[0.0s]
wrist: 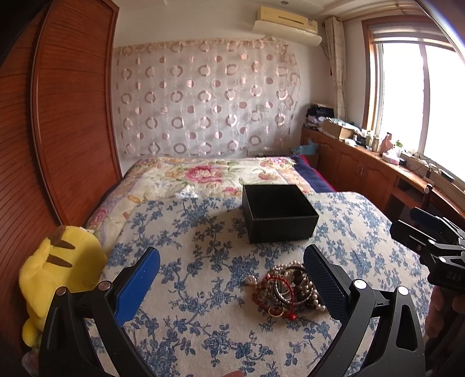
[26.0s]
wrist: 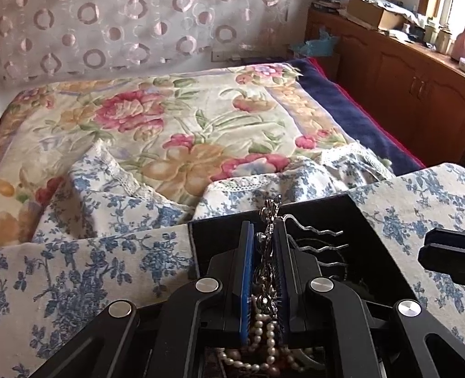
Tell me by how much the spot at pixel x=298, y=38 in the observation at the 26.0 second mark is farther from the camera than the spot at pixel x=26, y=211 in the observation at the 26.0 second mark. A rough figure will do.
1.35 meters

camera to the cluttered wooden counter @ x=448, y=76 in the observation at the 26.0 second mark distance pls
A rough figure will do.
0.95 meters

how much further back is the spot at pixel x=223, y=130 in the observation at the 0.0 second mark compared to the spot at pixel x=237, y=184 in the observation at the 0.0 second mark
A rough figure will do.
0.91 meters

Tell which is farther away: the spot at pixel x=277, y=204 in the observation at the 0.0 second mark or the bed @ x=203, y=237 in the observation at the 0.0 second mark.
The spot at pixel x=277, y=204 in the observation at the 0.0 second mark

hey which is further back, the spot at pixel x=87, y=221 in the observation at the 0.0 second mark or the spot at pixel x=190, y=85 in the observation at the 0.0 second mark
The spot at pixel x=190, y=85 in the observation at the 0.0 second mark

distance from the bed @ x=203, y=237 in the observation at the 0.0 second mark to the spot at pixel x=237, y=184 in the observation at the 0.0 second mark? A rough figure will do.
0.83 meters

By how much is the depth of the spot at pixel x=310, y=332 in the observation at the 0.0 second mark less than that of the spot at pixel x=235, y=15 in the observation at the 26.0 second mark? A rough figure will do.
1.52 meters

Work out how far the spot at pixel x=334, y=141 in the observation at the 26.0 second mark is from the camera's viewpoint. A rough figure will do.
0.85 meters

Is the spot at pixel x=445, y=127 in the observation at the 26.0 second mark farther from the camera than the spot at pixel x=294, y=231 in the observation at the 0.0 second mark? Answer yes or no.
Yes

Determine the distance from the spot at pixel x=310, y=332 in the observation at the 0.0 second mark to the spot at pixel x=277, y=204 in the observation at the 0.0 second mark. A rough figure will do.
0.29 meters

